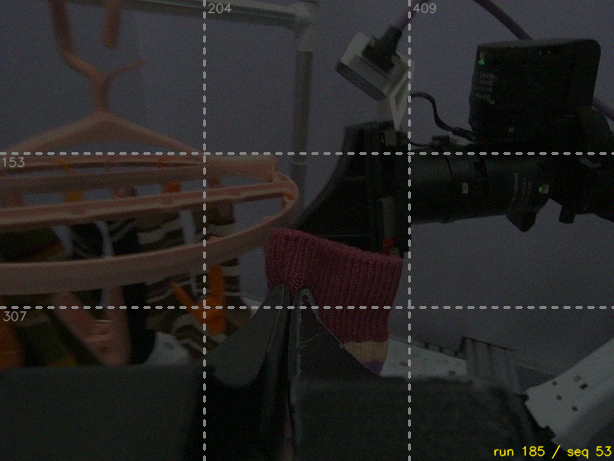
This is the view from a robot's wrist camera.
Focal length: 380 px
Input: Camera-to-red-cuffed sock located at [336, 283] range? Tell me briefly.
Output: Roughly 6.2 in from the viewpoint.
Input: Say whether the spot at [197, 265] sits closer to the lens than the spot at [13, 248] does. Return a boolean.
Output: true
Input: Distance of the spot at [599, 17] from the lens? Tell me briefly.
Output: Maybe 19.3 in.
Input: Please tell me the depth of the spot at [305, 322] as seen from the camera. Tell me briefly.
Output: Maybe 4.0 in.
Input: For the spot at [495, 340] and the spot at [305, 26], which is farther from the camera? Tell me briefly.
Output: The more distant is the spot at [495, 340].
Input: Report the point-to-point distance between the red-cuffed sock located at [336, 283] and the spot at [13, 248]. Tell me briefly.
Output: Looks like 16.0 in.
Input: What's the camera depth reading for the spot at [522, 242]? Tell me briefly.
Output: Looks like 25.6 in.
